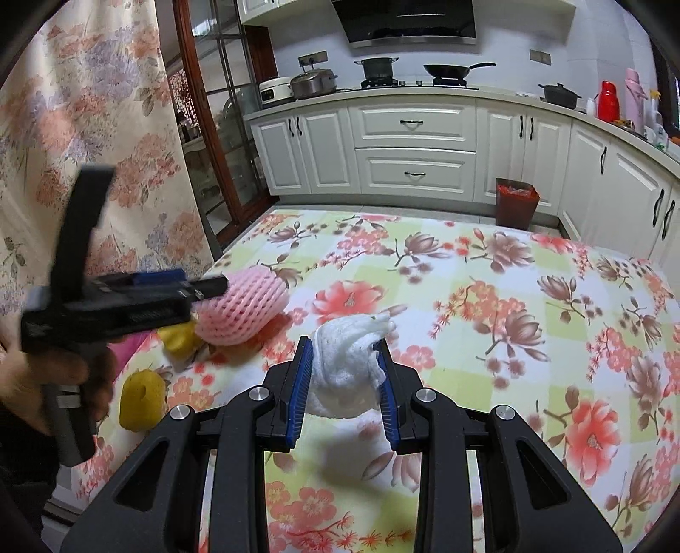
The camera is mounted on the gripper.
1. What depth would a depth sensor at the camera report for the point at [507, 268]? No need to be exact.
Close to 277 mm.
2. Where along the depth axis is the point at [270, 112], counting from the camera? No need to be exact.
About 1465 mm from the camera.
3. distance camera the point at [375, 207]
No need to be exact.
It's about 1705 mm away.
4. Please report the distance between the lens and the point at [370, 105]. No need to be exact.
1250 mm or so.
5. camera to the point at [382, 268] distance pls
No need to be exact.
It's 316 mm away.
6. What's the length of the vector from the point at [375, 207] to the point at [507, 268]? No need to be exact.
Looks like 1506 mm.
